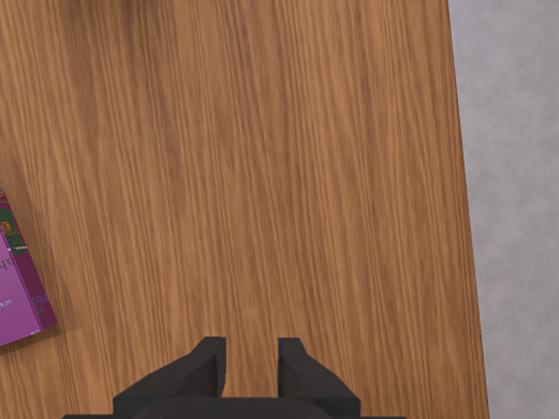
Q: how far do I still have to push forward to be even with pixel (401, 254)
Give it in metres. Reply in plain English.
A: Approx. 0.102 m.
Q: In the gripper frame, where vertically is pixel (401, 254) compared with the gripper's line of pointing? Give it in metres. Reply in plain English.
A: Move 0.033 m up.
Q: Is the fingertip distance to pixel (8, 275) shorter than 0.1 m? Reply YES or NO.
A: NO
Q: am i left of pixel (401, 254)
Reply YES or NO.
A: YES
